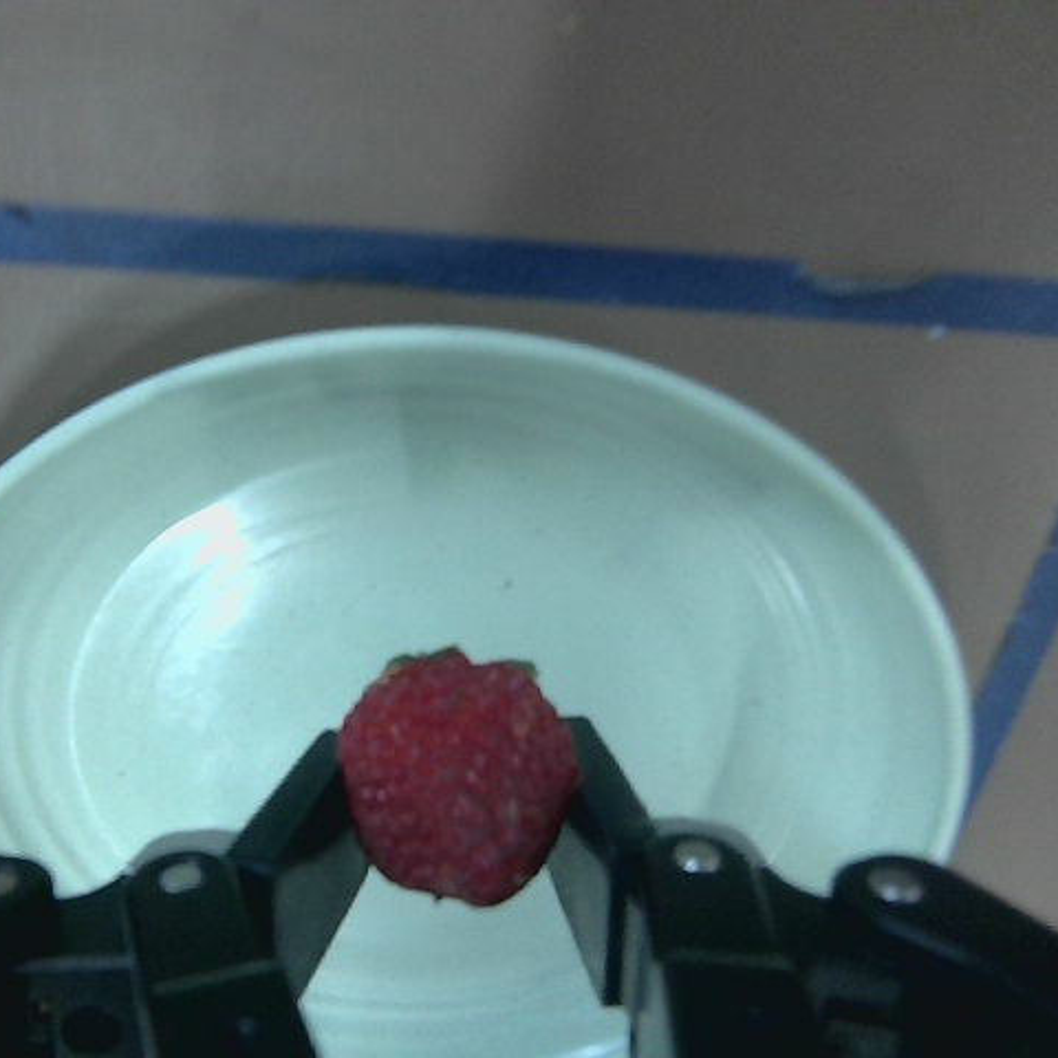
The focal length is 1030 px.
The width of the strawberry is 0.03 m.
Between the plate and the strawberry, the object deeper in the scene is the plate.
